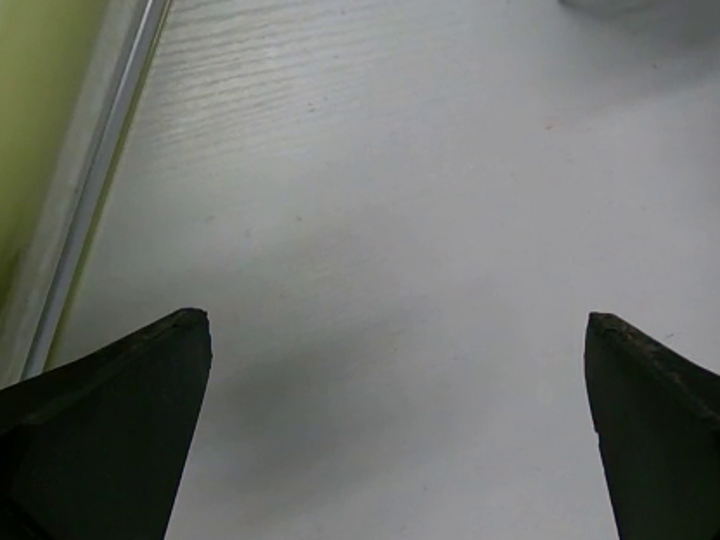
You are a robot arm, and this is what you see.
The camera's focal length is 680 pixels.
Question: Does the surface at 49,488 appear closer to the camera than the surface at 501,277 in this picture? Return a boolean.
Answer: True

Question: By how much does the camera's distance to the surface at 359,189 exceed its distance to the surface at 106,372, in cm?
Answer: 22.6 cm.

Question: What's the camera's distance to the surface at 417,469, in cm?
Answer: 36.1 cm.

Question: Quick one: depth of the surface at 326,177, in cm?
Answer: 32.8 cm.

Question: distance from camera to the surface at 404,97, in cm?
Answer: 33.3 cm.

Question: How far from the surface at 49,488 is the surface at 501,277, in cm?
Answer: 29.3 cm.

